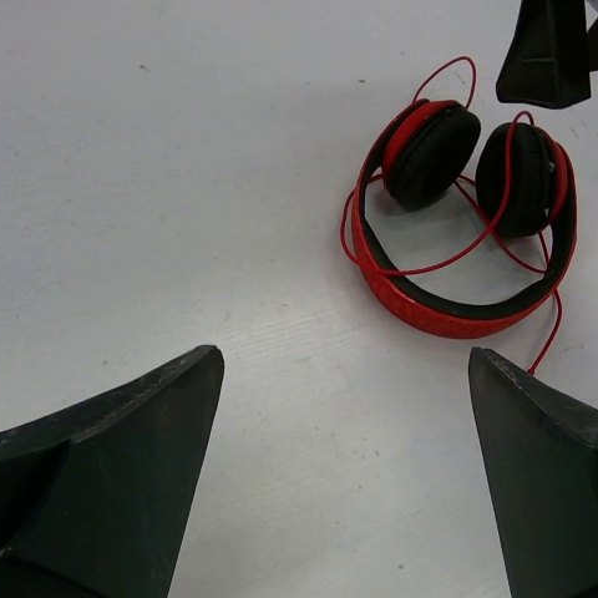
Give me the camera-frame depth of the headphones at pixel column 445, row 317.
The headphones at pixel column 445, row 317 sit about 12.9 inches away.
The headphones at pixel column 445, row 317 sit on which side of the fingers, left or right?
Going by the photo, right.
